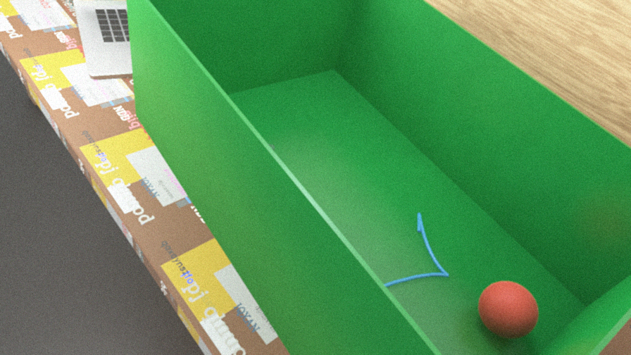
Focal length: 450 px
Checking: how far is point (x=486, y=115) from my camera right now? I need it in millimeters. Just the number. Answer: 663
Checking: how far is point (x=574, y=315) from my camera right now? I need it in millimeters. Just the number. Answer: 617
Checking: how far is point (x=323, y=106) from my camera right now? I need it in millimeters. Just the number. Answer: 814
